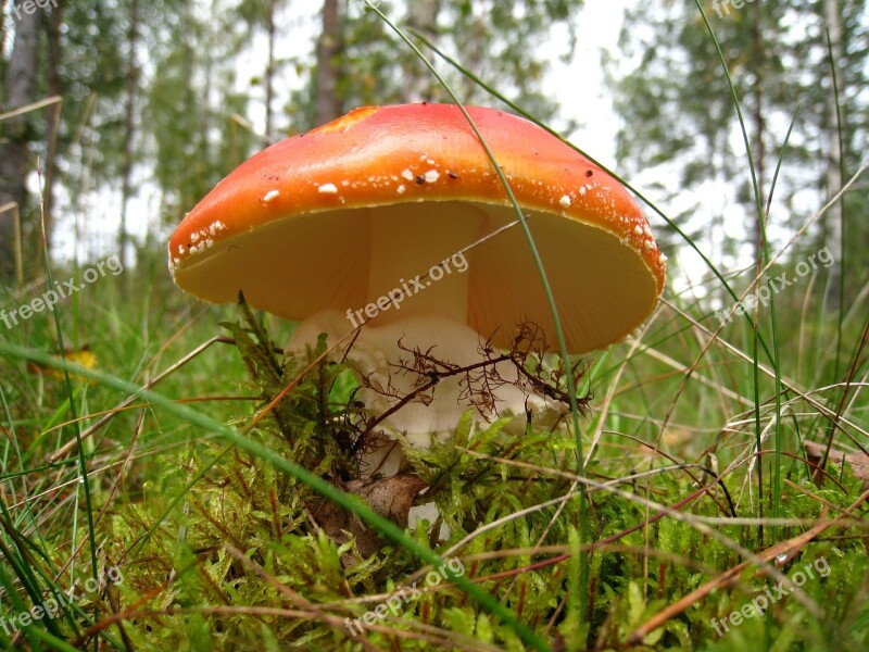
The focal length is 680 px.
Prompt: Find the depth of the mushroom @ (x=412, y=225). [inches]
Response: 6.7 in.

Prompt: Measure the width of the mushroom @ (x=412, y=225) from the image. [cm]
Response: 12.2 cm.

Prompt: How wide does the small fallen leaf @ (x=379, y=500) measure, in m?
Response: 0.017 m.

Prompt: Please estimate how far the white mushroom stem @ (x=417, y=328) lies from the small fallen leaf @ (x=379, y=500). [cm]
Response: 4.2 cm.

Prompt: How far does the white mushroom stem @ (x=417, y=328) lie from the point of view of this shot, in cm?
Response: 16.9 cm.

